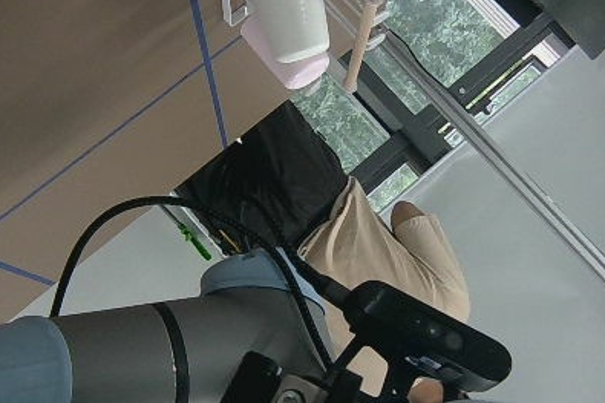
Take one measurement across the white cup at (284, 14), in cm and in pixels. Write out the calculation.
Real size: about 6.4 cm
Edge pixels: (259, 21), (323, 5)
Apparent size = sqrt((323 - 259)^2 + (21 - 5)^2) = 66 px
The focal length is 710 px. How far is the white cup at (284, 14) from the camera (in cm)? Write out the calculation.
Distance = focal length * real size / apparent size = 710 * 6.4 / 66 = 68.8 cm
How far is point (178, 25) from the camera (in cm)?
83.2
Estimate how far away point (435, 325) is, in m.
0.364
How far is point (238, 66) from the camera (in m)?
1.067
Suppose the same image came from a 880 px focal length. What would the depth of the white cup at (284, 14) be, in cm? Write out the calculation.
Distance = focal length * real size / apparent size = 880 * 6.4 / 66 = 85.3 cm
